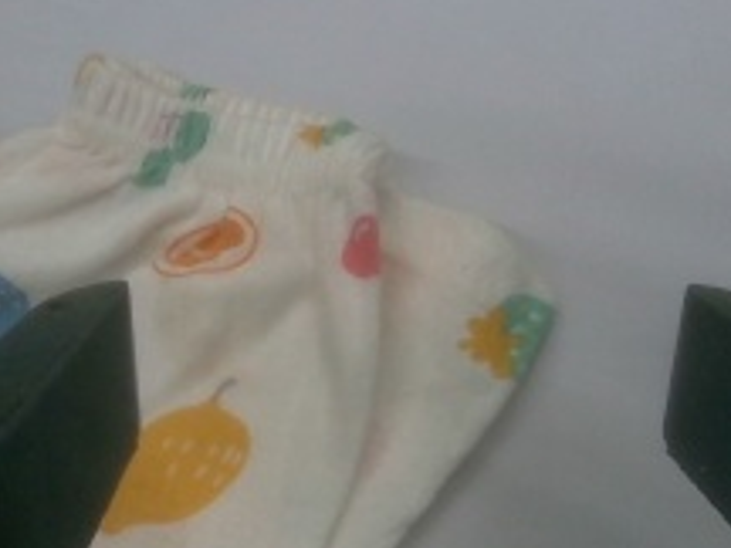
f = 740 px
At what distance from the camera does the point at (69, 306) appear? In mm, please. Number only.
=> 86
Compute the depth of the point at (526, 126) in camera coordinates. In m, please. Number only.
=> 0.200
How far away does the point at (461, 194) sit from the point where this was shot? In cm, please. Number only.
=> 19.1
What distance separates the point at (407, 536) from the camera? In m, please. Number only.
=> 0.146
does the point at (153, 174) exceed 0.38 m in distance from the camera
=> no
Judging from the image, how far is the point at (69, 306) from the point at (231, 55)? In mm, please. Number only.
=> 171
